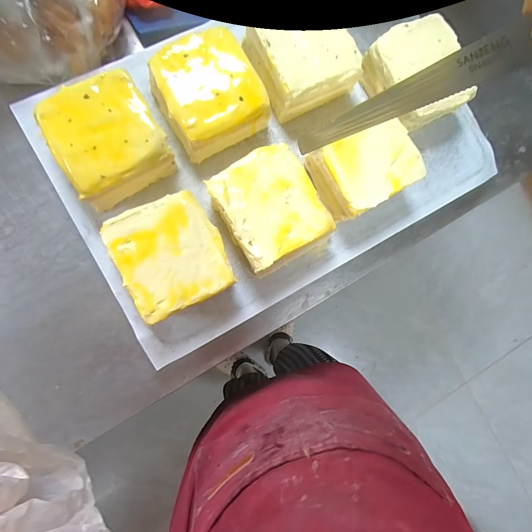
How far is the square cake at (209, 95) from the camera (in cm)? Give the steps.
Edges: (180, 36), (235, 143)
Real size ≈ 15.5 cm
Apparent size = √((235 - 180)² + (143 - 36)²) = 120 px
Focal length ≈ 310 px
Depth = focal length · real size / apparent size = 310 · 15.5 / 120 = 40.0 cm
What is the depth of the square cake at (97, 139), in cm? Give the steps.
Edges: (68, 85), (132, 195)
Real size ≈ 15.7 cm
Apparent size = √((132 - 68)² + (195 - 85)²) = 127 px
Depth = focal length · real size / apparent size = 310 · 15.7 / 127 = 38.3 cm
